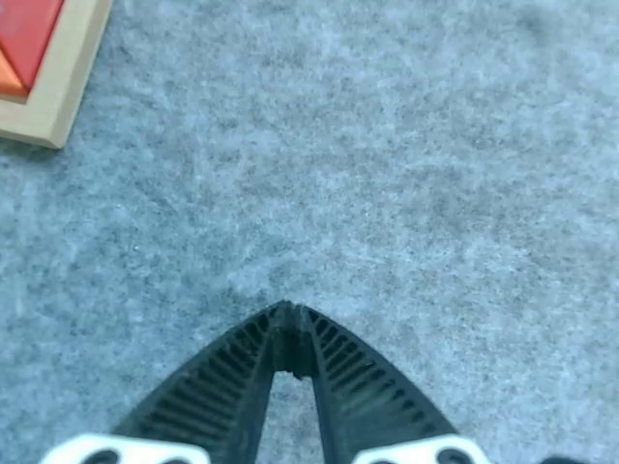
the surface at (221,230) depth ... 13.9 centimetres
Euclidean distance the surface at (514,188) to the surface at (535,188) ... 0.7 centimetres
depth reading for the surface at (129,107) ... 14.4 centimetres
